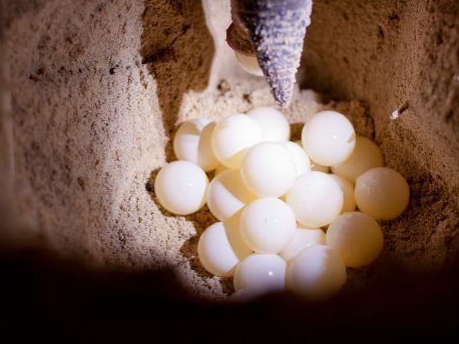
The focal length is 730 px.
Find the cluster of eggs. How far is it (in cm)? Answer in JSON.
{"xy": [282, 199], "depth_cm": 58.6}
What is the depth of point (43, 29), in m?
0.500
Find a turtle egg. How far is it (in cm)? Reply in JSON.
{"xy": [221, 247], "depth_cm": 55.5}
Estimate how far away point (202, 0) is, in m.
0.626
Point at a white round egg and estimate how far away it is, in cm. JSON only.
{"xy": [317, 272], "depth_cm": 51.9}
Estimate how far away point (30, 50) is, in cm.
49.4
